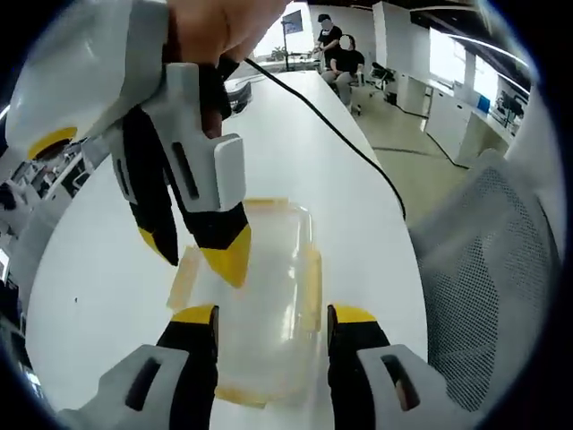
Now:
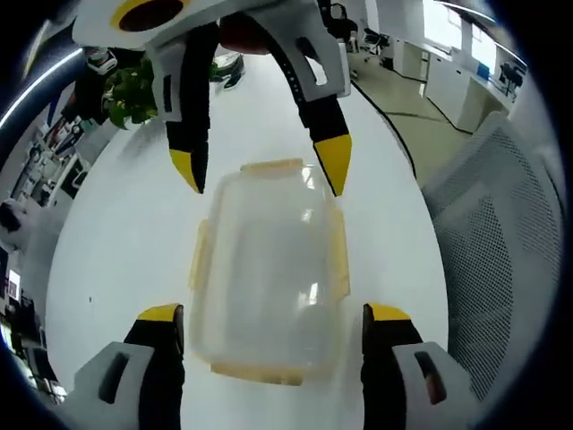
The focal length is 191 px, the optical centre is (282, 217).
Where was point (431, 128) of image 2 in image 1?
[429, 165]
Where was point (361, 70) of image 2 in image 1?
[365, 104]
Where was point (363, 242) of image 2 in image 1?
[341, 280]
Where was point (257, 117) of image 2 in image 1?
[255, 149]
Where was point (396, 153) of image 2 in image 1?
[385, 193]
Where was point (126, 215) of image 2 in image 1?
[121, 226]
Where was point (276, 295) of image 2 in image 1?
[251, 322]
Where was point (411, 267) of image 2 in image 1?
[388, 306]
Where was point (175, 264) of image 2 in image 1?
[160, 281]
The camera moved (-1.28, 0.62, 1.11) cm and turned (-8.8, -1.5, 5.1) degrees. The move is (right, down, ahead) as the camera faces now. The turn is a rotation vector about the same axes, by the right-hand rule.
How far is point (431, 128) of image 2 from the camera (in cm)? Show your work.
Same point in image 1: (429, 165)
Lens distortion: too large to triangulate
Estimated depth: about 137.9 cm
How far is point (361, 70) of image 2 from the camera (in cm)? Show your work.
Same point in image 1: (365, 104)
Lens distortion: too large to triangulate
Estimated depth: about 225.8 cm
